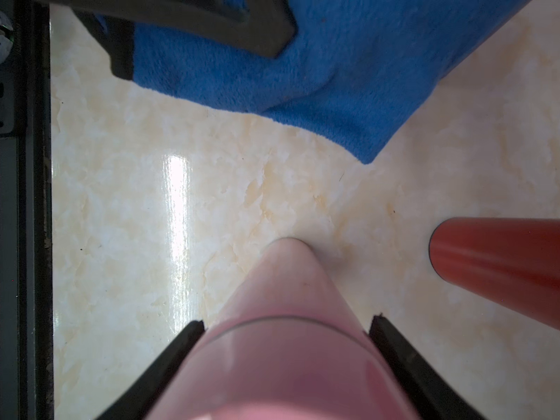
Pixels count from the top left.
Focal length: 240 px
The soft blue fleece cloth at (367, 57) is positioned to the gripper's right.
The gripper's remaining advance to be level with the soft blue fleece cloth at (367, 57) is 5.0 cm.
